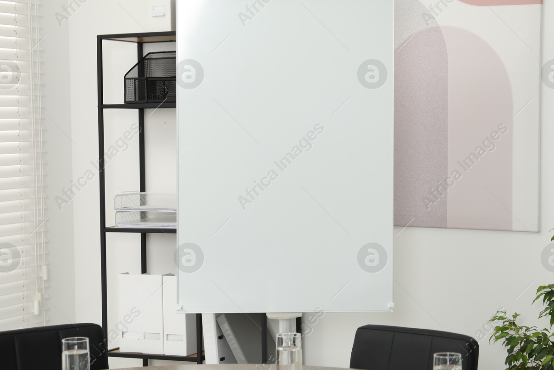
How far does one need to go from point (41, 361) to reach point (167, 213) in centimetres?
102

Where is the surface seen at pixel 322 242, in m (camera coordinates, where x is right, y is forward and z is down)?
(0.19, 2.68, 0.25)

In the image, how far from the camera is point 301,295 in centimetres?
270

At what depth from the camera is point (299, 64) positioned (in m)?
2.65

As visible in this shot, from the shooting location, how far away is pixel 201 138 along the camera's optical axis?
2.69 metres

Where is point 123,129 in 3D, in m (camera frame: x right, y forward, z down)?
(-0.84, 3.43, -0.31)

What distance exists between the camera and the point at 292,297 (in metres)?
2.70

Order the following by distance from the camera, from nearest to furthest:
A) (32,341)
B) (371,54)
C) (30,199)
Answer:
(32,341), (371,54), (30,199)

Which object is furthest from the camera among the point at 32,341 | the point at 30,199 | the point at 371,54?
the point at 30,199

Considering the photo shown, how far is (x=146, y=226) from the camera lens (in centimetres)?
301

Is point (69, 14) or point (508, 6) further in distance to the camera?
point (69, 14)

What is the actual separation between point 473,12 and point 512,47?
239 mm

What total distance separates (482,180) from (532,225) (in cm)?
29

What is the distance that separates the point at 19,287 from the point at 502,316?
7.86 feet

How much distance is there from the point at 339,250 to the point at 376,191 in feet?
0.97

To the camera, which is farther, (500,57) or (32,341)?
(500,57)

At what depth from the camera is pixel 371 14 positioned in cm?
263

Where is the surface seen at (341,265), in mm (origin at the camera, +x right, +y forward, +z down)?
(277, 2687, 342)

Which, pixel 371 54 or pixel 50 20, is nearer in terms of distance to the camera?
pixel 371 54

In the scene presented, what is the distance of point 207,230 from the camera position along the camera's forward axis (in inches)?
107

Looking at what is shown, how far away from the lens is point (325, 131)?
8.72 ft

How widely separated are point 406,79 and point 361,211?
0.71m

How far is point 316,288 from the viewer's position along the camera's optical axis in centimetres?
269
